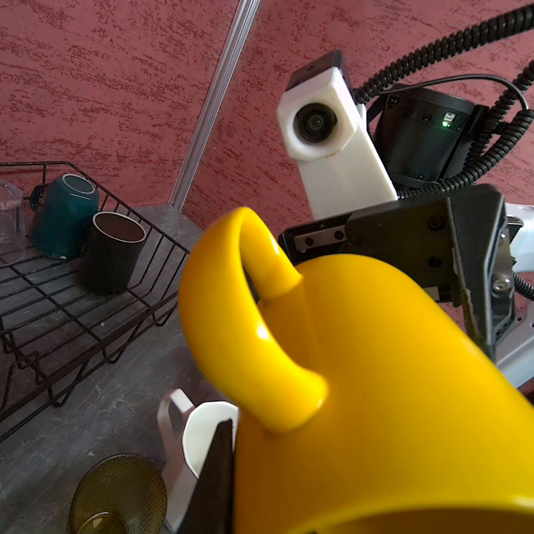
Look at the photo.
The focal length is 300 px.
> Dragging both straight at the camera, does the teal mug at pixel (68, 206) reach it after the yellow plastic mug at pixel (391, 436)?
yes
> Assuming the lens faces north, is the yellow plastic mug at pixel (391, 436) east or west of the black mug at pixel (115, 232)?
east
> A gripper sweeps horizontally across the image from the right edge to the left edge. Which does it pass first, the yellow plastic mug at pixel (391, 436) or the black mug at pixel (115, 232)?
the yellow plastic mug
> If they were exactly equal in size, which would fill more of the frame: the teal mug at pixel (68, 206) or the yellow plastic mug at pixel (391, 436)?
the yellow plastic mug
